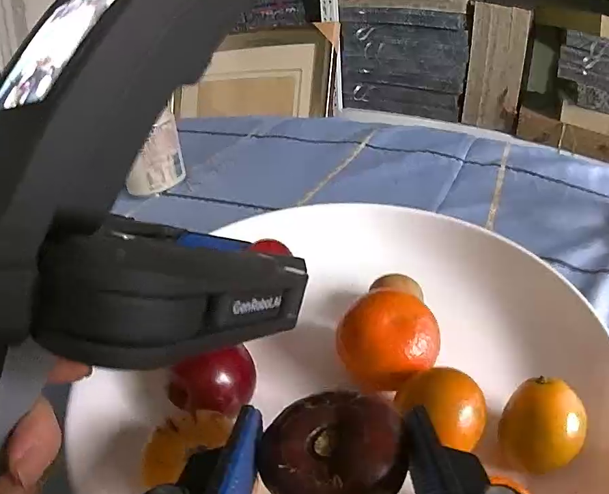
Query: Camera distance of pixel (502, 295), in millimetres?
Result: about 223 mm
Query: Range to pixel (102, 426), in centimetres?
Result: about 16.0 cm
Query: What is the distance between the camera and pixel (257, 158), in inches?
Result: about 18.5 in
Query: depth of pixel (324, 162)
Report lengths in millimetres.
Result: about 445 mm
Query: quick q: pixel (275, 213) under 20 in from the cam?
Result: yes
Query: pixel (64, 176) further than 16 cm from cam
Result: no
